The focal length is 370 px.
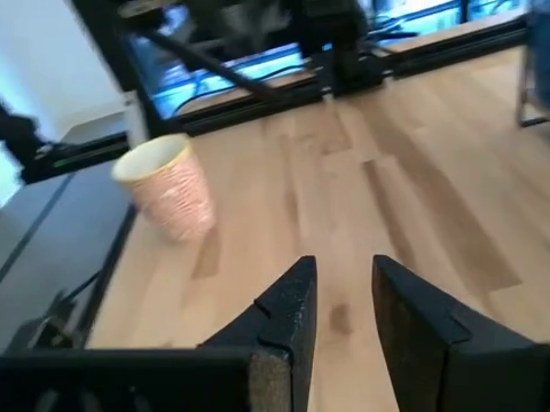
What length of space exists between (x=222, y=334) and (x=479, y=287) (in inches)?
11.57

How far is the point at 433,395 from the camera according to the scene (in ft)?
0.210

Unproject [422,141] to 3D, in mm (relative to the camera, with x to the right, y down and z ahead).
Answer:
(194, -85, 473)

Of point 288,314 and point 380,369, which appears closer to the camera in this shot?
point 288,314

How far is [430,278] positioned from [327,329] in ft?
0.329

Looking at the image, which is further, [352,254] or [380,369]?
[352,254]

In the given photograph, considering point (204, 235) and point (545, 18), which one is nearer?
point (545, 18)

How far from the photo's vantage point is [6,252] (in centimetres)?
232.3

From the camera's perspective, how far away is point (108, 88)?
3.413 m

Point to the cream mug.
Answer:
(167,182)

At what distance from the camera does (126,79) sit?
62.6 centimetres

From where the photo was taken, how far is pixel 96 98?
11.317ft

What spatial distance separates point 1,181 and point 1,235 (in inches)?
24.28

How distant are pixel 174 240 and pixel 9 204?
2.957m

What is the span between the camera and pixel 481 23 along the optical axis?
26.99 inches

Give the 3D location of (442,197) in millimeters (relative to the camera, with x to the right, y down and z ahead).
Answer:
(181, -9, 385)

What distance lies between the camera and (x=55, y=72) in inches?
129.48

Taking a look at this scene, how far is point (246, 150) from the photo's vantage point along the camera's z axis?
59.4cm
